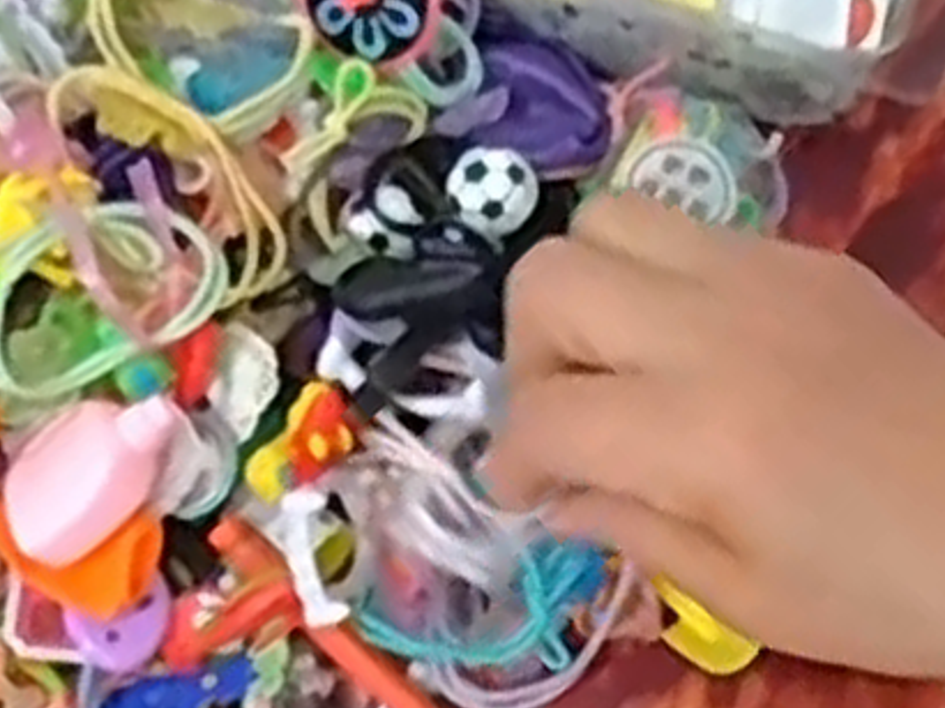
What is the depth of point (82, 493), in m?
0.378
